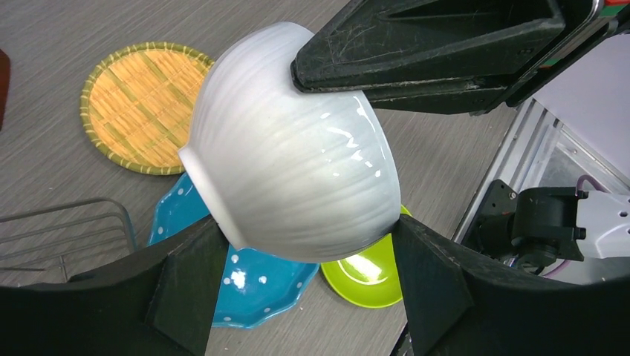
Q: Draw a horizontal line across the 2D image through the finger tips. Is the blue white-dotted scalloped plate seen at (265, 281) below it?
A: Yes.
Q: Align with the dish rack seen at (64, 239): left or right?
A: Left.
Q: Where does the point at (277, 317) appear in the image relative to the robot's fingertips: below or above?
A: Below.
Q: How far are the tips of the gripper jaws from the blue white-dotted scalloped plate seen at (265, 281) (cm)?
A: 26.0 cm.
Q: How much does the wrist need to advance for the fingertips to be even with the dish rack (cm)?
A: 8.9 cm.
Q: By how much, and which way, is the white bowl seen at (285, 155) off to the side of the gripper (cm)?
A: Left by 0.7 cm.
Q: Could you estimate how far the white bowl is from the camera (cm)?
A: 10.9 cm.
